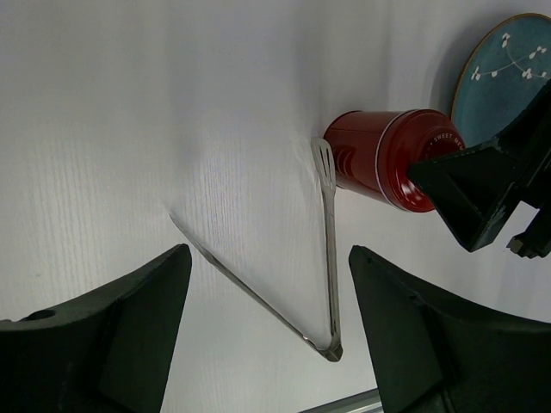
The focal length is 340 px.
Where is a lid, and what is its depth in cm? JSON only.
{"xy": [422, 135], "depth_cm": 25.6}
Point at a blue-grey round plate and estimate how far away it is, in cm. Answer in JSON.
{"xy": [508, 69], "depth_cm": 40.6}
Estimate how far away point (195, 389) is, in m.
0.372
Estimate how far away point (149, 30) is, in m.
0.272
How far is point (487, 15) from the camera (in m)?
0.387
